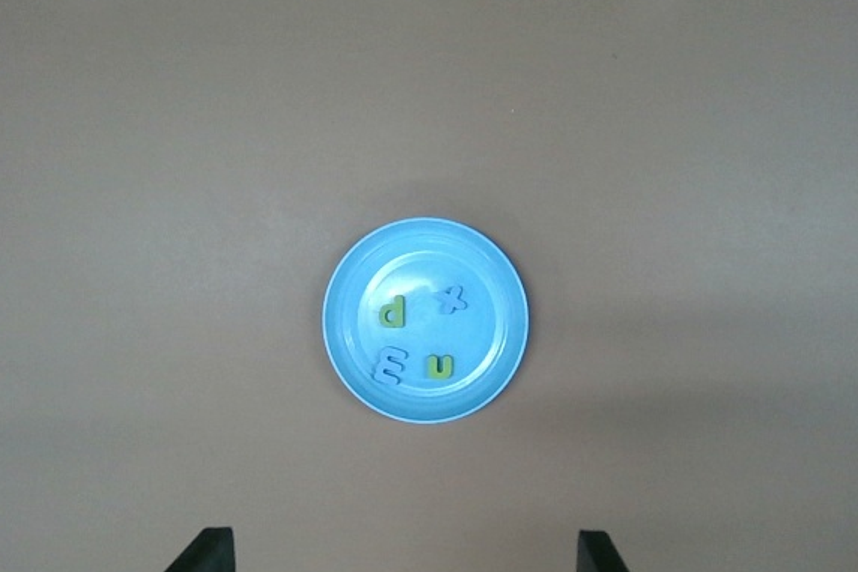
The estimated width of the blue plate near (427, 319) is 20.1 cm.
